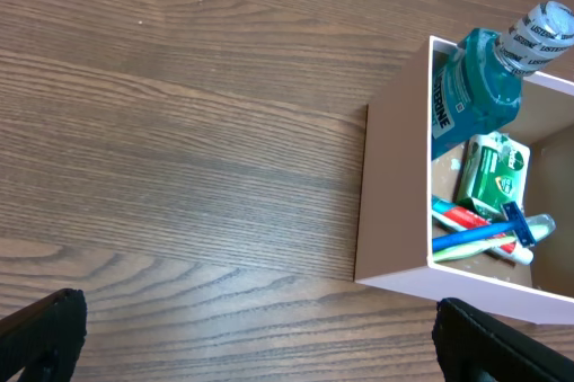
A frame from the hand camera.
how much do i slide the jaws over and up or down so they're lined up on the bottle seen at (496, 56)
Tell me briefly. 15.8 cm right and 4.1 cm up.
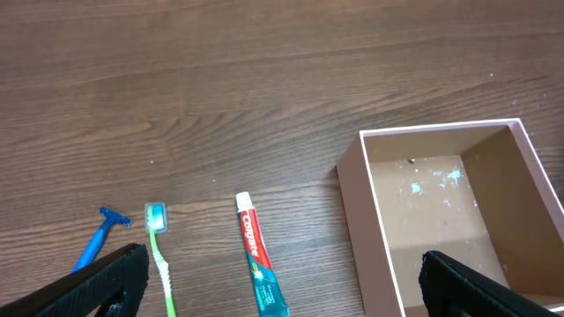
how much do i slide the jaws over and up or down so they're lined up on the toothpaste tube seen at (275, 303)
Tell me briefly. 0.8 cm left and 20.5 cm down.
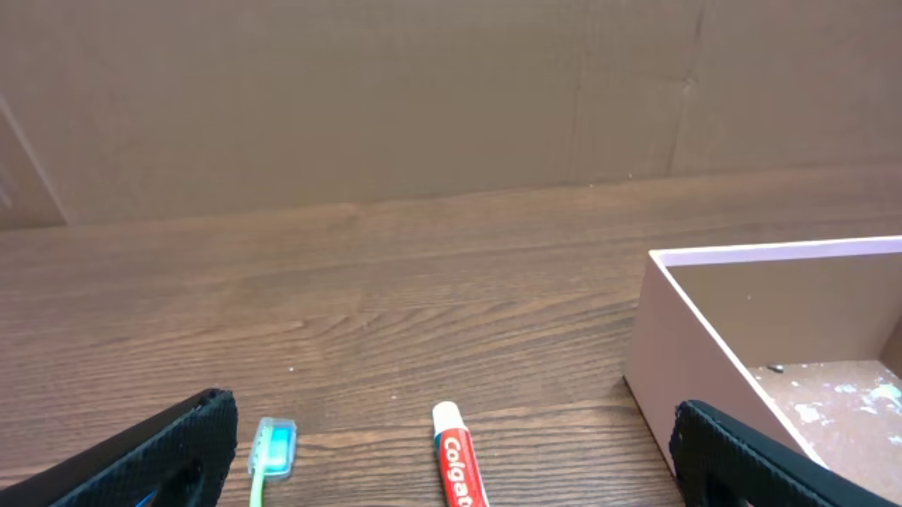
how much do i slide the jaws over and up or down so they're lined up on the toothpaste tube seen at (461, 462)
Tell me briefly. 0.5 cm right and 13.8 cm down.
